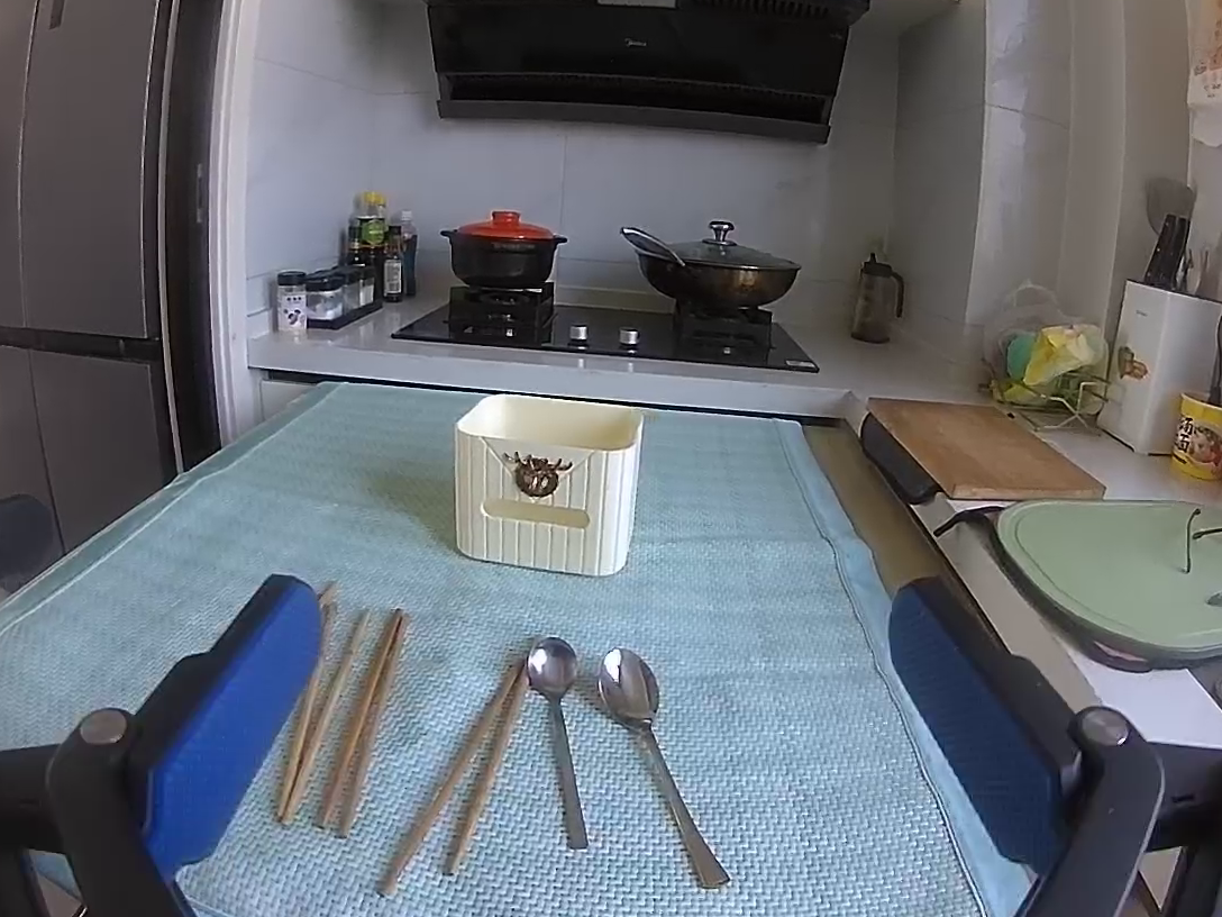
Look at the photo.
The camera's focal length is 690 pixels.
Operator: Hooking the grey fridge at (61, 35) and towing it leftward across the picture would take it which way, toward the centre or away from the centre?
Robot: Away from the centre.
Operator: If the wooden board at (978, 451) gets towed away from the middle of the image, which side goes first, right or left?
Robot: Right.
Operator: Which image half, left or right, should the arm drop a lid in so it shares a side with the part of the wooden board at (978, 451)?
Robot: Right.
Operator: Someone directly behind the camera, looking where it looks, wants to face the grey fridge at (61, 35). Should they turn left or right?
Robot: Left.
